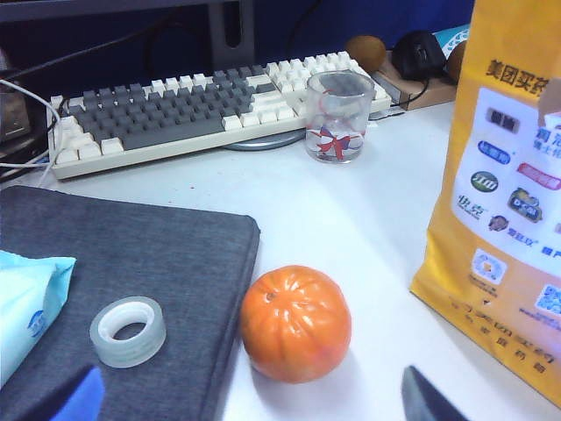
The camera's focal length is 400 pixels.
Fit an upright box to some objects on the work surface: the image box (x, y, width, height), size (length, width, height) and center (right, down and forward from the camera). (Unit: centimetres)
- orange pumpkin: [240, 266, 112, 117]; [6.7, 6.2, 7.0]; [0.9, 8.6, 27.1] cm

